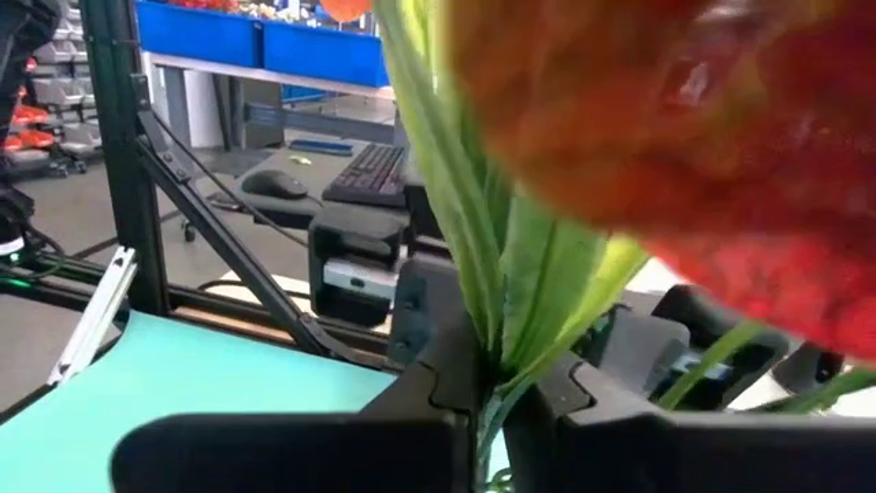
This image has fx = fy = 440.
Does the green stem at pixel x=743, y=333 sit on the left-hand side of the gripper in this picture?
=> no
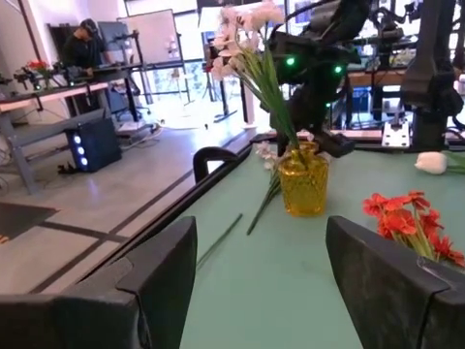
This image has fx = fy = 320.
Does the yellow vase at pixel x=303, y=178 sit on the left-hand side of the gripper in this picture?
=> no
